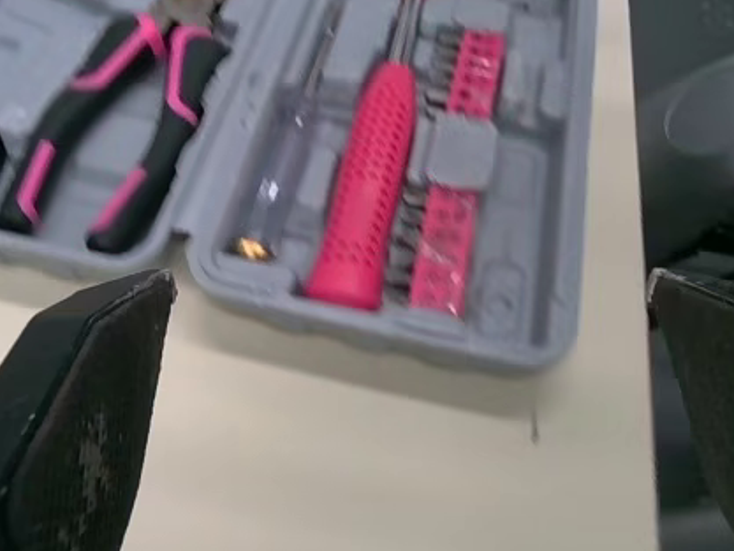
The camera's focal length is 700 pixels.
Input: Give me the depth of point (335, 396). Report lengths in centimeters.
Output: 21.1
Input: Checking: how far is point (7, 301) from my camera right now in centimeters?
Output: 21.6
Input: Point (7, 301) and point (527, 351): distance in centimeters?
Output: 16.0
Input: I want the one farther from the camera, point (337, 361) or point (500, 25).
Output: point (500, 25)
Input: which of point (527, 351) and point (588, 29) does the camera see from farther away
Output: point (588, 29)
